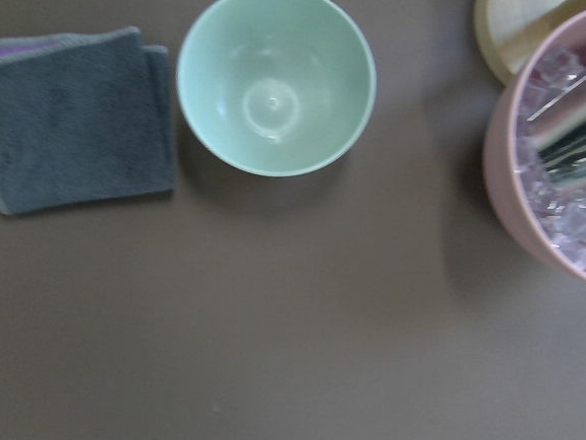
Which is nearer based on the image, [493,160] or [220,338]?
[493,160]

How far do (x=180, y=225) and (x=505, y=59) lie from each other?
0.30 meters

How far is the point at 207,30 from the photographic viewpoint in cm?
32.5

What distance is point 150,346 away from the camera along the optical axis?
0.35 meters

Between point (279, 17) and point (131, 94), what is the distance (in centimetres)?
12.4

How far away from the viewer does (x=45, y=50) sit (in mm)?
346

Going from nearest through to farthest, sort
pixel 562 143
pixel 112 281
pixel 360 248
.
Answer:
pixel 562 143
pixel 112 281
pixel 360 248

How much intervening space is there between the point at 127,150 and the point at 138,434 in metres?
0.21

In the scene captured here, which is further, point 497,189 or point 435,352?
point 435,352

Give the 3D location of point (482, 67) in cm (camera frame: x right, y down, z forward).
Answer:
(16.2, -13.0, 39.7)

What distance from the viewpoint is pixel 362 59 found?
0.33m

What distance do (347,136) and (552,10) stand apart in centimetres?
22.5

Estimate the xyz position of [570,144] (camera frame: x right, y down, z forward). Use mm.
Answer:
(190, -52, 317)

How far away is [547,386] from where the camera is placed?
1.248 ft

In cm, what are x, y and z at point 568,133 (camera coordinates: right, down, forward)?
(18.7, -5.9, 31.5)

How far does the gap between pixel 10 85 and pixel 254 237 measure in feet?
0.68

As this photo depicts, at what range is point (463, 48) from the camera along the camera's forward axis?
0.40m

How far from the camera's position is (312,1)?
0.33 m

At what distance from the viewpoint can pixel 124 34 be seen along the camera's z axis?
1.163 feet

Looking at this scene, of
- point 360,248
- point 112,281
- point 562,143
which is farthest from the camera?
point 360,248

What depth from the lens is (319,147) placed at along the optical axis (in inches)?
13.56

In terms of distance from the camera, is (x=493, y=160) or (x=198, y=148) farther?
(x=198, y=148)

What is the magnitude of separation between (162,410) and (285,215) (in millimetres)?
171
